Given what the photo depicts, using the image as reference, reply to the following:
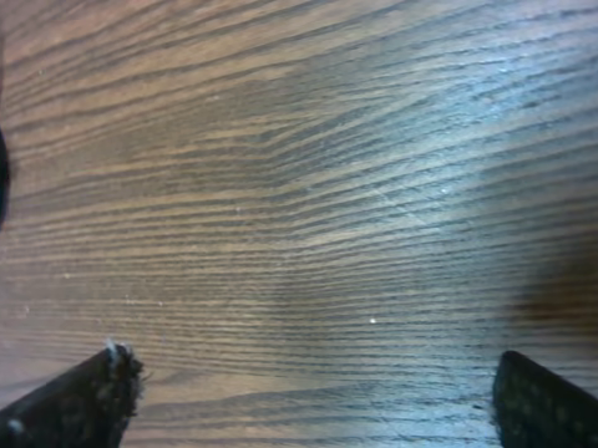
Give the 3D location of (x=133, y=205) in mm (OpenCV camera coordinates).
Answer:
(-71, -8, 180)

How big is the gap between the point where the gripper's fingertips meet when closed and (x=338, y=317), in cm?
4.6

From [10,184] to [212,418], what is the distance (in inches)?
6.40

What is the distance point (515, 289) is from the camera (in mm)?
112

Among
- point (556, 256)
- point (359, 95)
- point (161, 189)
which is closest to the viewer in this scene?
point (556, 256)

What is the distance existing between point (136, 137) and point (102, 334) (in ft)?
0.319

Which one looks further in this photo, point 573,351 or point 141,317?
point 141,317

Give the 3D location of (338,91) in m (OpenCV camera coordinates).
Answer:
(0.013, -0.043, 0.130)

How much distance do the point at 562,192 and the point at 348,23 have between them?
81 millimetres

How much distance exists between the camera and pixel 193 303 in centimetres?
17.0

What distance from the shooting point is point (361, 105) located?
0.127 metres

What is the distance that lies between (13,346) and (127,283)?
108 millimetres

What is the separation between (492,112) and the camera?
0.361 ft

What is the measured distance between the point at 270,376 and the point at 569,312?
0.343ft

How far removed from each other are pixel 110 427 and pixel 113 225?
0.395ft

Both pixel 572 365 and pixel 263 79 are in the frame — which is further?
pixel 263 79

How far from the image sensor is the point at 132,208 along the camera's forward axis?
0.180m

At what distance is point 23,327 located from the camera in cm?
23.1

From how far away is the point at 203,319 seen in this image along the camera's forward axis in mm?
169

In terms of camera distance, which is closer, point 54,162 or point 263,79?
point 263,79

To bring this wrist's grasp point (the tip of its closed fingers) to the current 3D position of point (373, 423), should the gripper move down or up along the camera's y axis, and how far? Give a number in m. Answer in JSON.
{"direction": "down", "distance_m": 0.035}

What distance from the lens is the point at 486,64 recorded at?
109mm

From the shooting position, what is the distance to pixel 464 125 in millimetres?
114

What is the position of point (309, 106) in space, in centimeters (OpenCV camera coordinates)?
(0.4, -4.0, 13.6)

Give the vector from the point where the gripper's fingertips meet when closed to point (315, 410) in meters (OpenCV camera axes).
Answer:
(0.001, 0.034, 0.054)

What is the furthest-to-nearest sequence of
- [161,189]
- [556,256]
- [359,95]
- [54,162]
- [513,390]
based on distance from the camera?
1. [54,162]
2. [161,189]
3. [359,95]
4. [556,256]
5. [513,390]

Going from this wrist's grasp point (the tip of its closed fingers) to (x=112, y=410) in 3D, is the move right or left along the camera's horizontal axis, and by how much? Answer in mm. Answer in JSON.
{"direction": "left", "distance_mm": 43}
